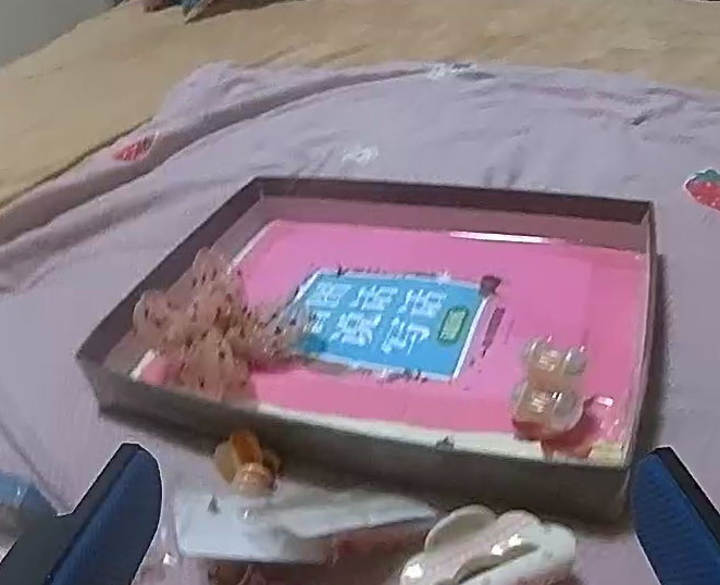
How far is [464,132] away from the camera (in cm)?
61.2

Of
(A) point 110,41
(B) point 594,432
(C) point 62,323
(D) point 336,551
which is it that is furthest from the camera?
(A) point 110,41

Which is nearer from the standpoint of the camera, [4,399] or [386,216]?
[4,399]

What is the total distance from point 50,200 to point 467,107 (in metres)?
0.42

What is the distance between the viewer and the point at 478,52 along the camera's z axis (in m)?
0.84

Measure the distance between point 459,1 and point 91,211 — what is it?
84.8 cm

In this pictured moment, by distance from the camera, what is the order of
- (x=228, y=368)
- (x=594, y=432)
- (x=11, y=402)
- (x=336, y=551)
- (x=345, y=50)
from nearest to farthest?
(x=336, y=551)
(x=594, y=432)
(x=228, y=368)
(x=11, y=402)
(x=345, y=50)

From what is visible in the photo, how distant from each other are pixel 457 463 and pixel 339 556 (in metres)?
0.07

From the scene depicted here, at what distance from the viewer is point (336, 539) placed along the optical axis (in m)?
0.26

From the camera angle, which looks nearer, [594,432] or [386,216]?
[594,432]

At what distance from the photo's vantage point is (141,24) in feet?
4.80

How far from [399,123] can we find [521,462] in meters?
0.45

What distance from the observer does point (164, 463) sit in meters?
0.34

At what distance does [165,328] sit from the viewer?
380mm

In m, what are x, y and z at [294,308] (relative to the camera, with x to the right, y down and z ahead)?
(-0.042, 0.010, 0.422)

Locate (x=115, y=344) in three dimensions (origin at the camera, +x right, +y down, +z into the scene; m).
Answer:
(-0.153, 0.033, 0.399)

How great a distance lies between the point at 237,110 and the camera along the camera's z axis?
2.351ft

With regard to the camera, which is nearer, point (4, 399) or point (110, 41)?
point (4, 399)

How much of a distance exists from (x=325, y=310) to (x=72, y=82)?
96.2 cm

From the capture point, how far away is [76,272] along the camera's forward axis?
51.3 centimetres

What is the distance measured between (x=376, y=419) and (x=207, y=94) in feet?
1.84

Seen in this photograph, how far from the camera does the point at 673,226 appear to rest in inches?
17.34

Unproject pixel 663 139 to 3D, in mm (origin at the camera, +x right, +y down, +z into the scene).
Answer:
(275, -138, 551)
